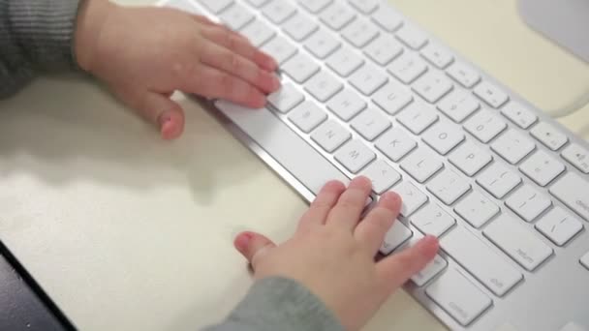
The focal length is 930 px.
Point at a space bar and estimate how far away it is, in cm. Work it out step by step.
Position in the image: (283, 145)
Opposite edges: (218, 101), (347, 184)
Size in pixels = √((347 − 218)² + (184 − 101)²) = 153 px
True size ≈ 7.7 cm
Distance = focal length × true size / size in pixels = 930 × 7.7 / 153 = 46.8 cm
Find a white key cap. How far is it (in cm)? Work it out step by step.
Position in the image: (480, 260)
Opposite edges: (446, 234), (512, 286)
Size in pixels = √((512 − 446)² + (286 − 234)²) = 84 px
True size ≈ 3.8 cm
Distance = focal length × true size / size in pixels = 930 × 3.8 / 84 = 42.1 cm
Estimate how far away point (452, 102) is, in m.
0.469
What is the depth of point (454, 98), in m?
0.470
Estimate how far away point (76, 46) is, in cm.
49.2
